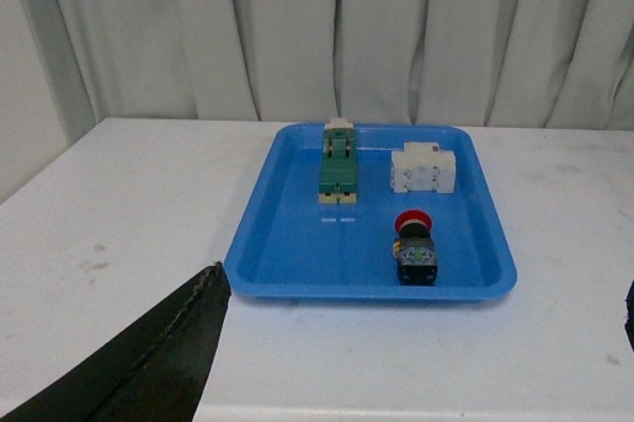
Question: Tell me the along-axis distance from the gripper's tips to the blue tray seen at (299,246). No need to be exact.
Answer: Approximately 32cm

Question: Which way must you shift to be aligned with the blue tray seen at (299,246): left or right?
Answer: Left

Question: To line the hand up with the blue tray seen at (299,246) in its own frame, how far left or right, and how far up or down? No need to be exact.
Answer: Left by 9cm, down by 26cm

